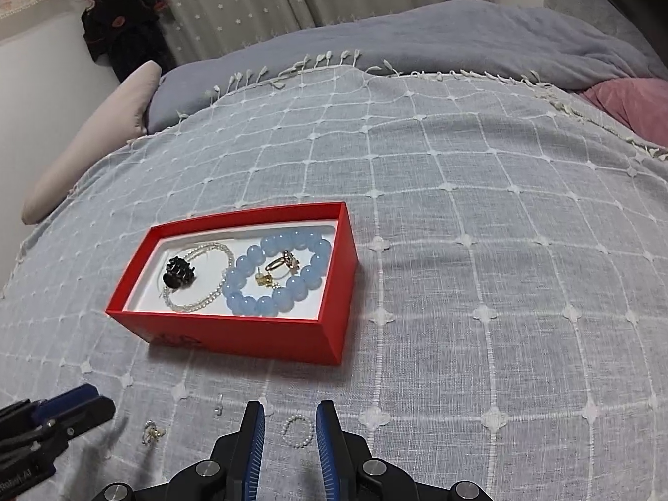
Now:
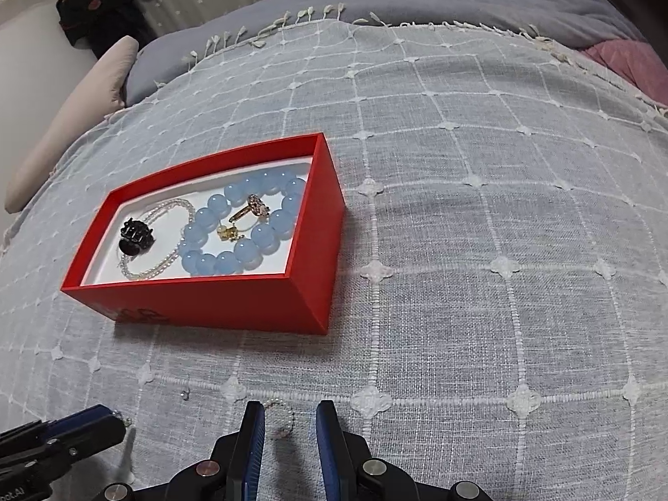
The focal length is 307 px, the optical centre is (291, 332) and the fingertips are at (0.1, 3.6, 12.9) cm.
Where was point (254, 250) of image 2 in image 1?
[288, 297]
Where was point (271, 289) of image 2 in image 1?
[303, 330]
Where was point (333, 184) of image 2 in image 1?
[350, 244]
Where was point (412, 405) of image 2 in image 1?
[406, 421]
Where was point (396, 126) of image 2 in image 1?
[403, 186]
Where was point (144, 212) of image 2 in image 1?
[183, 250]
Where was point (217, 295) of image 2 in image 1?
[257, 332]
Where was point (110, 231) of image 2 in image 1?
[151, 263]
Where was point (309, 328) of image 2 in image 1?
[327, 360]
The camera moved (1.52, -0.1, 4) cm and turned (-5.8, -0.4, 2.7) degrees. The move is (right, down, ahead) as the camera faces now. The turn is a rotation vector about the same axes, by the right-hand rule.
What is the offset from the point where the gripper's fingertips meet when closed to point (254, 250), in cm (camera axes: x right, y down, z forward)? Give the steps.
Same point in image 1: (288, 297)
Lens distortion: small
With the camera's turn undone = (288, 297) rotated by (5.8, 0.4, -2.7) degrees = (288, 265)
Shift in x = 288 - 254 = 34 px
Pixels from centre = 288 - 291 = -3 px
Depth = (focal length * move right - pixels from centre * move ahead) / shift = (307 * 1.52 - (-3) * 4) / 34 = (466.64 - (-12)) / 34 = 478.64 / 34 = 14.1 cm
Right of the camera: about -1.8 cm
Down from the camera: about -3.9 cm
From the fingertips = (right, down, depth) - fingertips = (-1.8, -3.9, 14.1) - (0.1, 3.6, 12.9) = (-1.9, -7.5, 1.2) cm
Between the fingers? no
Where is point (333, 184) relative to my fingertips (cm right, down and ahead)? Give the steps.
Same point in image 1: (350, 244)
Lens distortion: too large to triangulate
Estimated depth: about 15.5 cm
Right of the camera: about 2.3 cm
Down from the camera: about -8.2 cm
From the fingertips = (right, down, depth) - fingertips = (2.3, -8.2, 15.5) - (0.1, 3.6, 12.9) = (2.2, -11.8, 2.6) cm
Between the fingers? no
